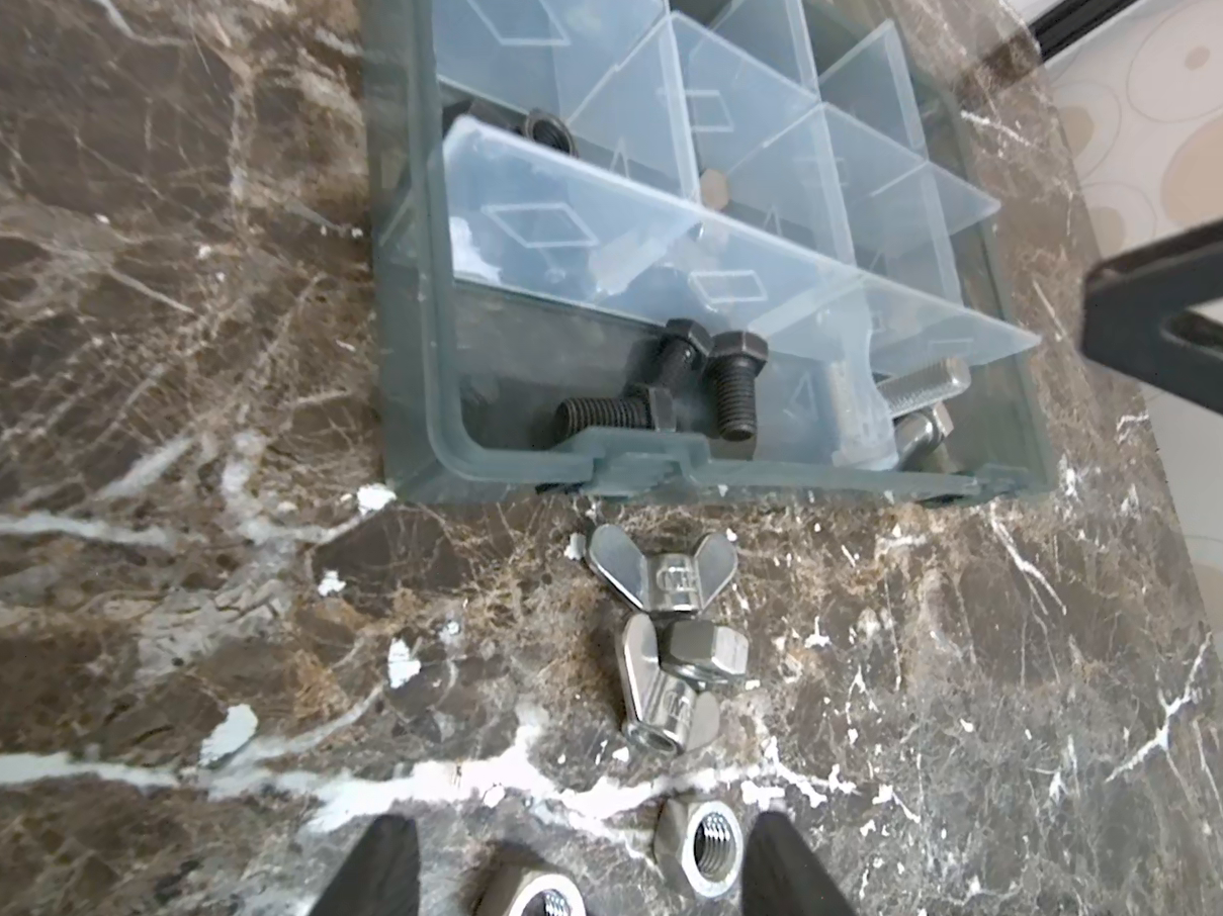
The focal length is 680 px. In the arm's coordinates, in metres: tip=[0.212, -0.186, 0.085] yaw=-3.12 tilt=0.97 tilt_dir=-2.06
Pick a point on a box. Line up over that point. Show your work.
Box: pixel (425, 284)
Going straight down, the gripper lands at: (366, 811)
Gap right in the image ≈ -0.015 m (measured in the arm's xy plane; from this camera angle, the point appears right of the landing spot)
Gap up in the image ≈ 0.098 m
Image right, in the arm's axes = (cos(yaw), sin(yaw)) = (cos(-3.12), sin(-3.12)) = (-1.000, -0.022)
Image up, in the arm's axes = (-sin(yaw), cos(yaw)) = (0.022, -1.000)
Move = gap right × image right + gap up × image up = -0.015 × (-1.000, -0.022) + 0.098 × (0.022, -1.000) = (0.017, -0.098) m
Target = tip + move = (0.212, -0.186) + (0.017, -0.098) = (0.229, -0.284) m
Distance to move = √(0.017² + (-0.098)²) = 0.099 m
Lined up before the move (within 0.02 m)? 0.099 ≥ 0.02, so no
